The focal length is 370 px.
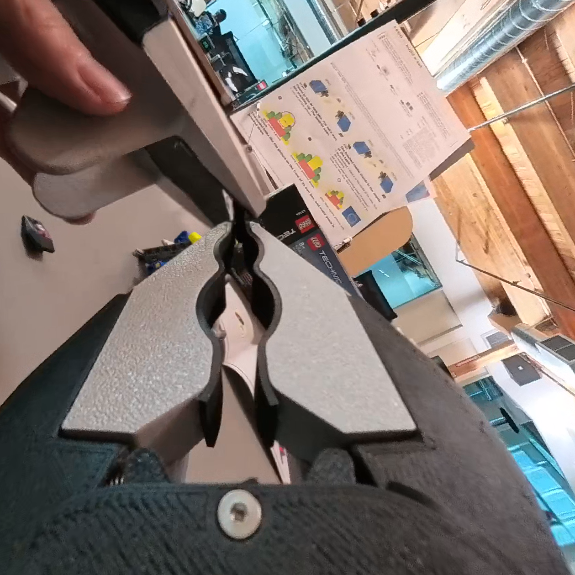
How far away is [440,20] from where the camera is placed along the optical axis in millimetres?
3693

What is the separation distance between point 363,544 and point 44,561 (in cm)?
4.0

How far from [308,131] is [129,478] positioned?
644 millimetres

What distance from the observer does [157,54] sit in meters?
0.096

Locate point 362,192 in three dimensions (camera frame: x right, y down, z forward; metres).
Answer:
(0.123, -0.172, 0.656)

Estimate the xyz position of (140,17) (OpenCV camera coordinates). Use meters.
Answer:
(-0.042, -0.077, 0.093)

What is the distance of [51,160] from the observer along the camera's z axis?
91 millimetres

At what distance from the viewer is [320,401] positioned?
0.236 ft

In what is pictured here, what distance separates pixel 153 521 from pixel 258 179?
0.557 meters

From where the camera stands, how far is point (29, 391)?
0.065 meters

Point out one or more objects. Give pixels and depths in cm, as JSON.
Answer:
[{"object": "dark box", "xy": [313, 246], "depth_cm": 51.0}, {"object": "printed sheet", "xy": [346, 123], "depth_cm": 65.0}]

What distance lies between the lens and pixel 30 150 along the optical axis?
0.089 m

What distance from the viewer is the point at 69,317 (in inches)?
7.52

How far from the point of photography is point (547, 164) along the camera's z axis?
4244mm
